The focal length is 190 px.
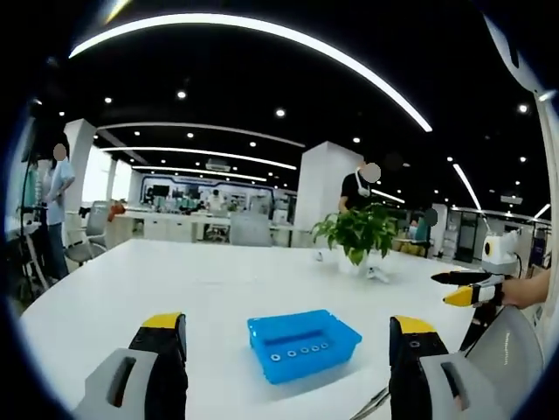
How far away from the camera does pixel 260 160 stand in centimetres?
497.8

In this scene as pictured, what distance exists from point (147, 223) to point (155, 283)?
2.283 m

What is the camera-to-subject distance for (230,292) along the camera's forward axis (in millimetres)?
485

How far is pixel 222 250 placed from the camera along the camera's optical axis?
0.954 metres

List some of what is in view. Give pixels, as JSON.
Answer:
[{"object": "tweezers", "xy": [374, 403]}]

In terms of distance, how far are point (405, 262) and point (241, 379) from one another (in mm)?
1302

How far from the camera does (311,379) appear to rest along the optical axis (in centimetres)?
20.9

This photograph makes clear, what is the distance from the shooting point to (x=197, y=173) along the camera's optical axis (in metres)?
4.900

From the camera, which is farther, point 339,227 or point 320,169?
point 320,169

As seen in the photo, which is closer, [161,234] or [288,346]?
[288,346]

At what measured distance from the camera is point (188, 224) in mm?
2349

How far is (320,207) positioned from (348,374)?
3021 mm

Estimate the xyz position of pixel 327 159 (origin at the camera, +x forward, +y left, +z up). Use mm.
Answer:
(3136, -701, 1232)

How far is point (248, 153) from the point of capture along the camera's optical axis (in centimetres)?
480.2

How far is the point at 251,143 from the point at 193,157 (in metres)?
2.012

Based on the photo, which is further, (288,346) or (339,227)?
(339,227)

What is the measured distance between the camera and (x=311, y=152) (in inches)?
143.76

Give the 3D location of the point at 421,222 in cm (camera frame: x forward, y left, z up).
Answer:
(151.7, -133.3, 5.1)
